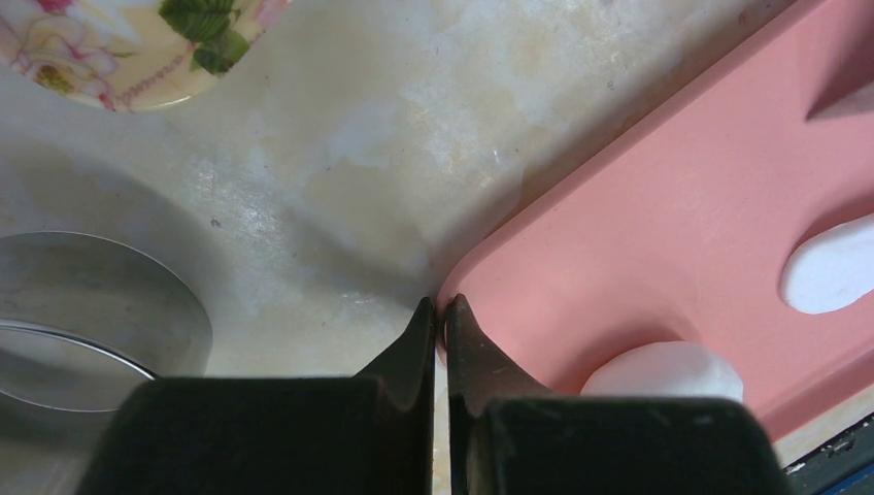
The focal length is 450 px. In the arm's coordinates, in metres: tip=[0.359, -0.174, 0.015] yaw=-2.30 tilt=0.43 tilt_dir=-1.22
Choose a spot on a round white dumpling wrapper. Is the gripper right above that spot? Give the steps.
Round white dumpling wrapper: at (666, 368)
Going straight down, the gripper lands at: (443, 302)
Error right in the picture: about 0.079 m
Error up in the picture: about -0.029 m
Picture right, in the arm's axes = (cos(yaw), sin(yaw)) = (cos(-2.30), sin(-2.30)) = (-0.666, -0.746)
Picture up, in the arm's axes = (-sin(yaw), cos(yaw)) = (0.746, -0.666)
Move = error right * picture right + error up * picture up = 0.079 * (-0.666, -0.746) + (-0.029) * (0.746, -0.666) = (-0.074, -0.040) m
Target = tip + move = (0.359, -0.174) + (-0.074, -0.040) = (0.285, -0.214) m
Length of the move = sqrt((-0.074)^2 + (-0.040)^2) = 0.084 m
Lined up (within 0.02 m)? 0.084 >= 0.02, so no
